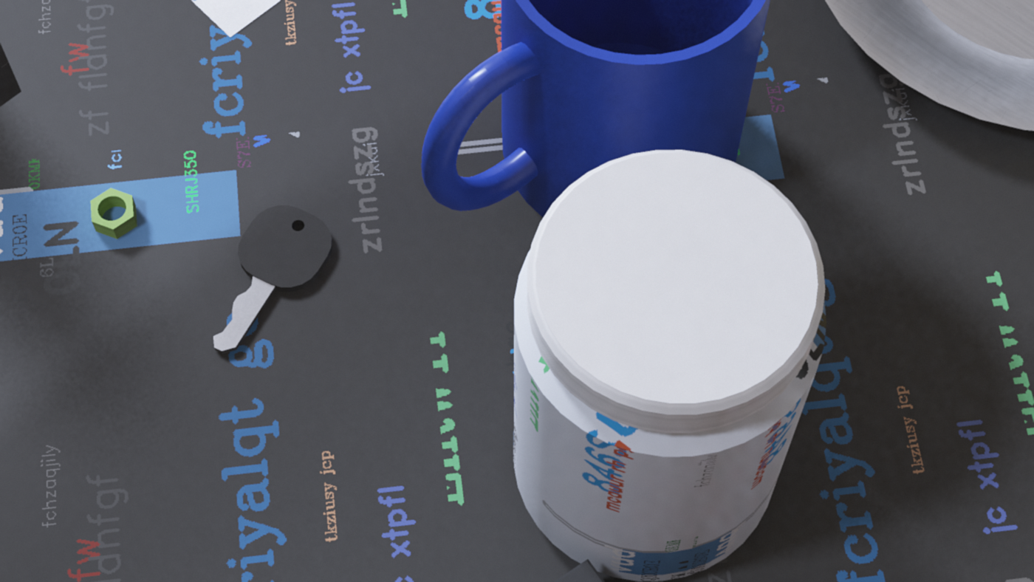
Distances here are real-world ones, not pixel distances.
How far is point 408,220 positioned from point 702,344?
174 millimetres

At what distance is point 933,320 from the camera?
22.04 inches

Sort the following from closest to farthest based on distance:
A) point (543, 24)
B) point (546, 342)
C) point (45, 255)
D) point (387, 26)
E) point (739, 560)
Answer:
point (546, 342) → point (543, 24) → point (739, 560) → point (45, 255) → point (387, 26)

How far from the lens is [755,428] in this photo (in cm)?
43.3

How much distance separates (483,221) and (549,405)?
144 millimetres

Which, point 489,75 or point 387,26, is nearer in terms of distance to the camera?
point 489,75

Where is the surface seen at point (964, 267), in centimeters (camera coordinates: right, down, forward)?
(13.8, -0.7, 56.8)

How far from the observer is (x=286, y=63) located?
0.601 metres

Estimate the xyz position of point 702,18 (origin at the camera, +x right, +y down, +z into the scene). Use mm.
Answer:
(57, -84, 570)

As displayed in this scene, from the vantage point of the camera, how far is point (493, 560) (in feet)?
1.724

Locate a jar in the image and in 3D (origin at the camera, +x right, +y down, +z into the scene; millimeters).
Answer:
[662, 360], at (33, 16, 421)

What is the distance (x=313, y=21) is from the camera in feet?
1.995

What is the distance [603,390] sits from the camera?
419mm

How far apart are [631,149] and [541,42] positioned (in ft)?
0.153

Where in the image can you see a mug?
(597, 92)

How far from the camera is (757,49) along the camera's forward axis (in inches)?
20.33

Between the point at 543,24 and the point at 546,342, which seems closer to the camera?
the point at 546,342

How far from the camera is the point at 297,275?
0.562m

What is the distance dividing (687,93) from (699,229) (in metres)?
0.074
